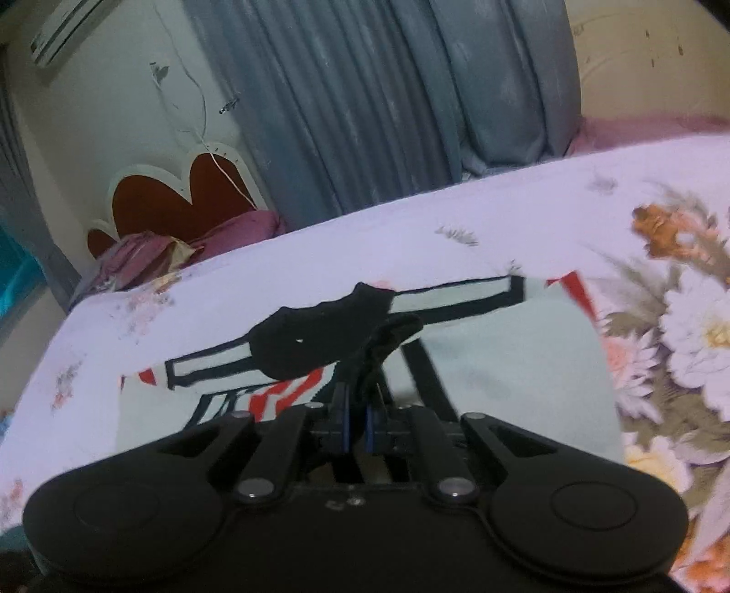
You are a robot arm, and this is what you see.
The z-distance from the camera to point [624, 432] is 16 cm.
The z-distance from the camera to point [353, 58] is 106 cm.
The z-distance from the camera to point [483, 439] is 8 cm.
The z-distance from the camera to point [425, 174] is 135 cm.
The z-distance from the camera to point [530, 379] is 21 cm.
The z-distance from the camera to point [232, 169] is 143 cm.
